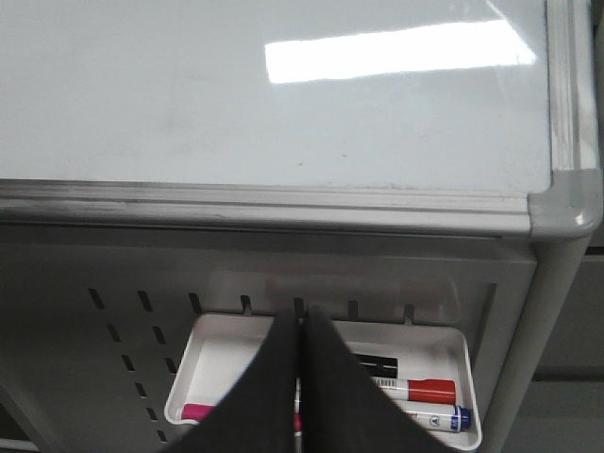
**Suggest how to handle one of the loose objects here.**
Grip the red-capped marker gently around its barrel so that the cap stays on.

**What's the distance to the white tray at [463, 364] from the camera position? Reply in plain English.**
The white tray at [463, 364] is at a depth of 32.0 cm.

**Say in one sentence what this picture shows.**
The picture shows a white tray of markers beneath a shiny white panel, partly hidden by a dark shape in the foreground.

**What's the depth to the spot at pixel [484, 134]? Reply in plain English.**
Along the camera's viewing axis, the spot at pixel [484, 134] is 22.4 cm out.

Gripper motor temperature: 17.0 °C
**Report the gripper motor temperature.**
The gripper motor temperature is 17.0 °C.

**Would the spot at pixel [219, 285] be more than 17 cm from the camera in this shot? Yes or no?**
Yes.

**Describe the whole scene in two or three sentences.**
A glossy white panel with a pale frame fills the top of the view, with a grey surface marked by rows of dark slots below it. A shallow white tray holds several markers, including one with a red cap and one with a blue end. A dark, blurry shape, probably part of the gripper, covers part of the tray in the foreground.

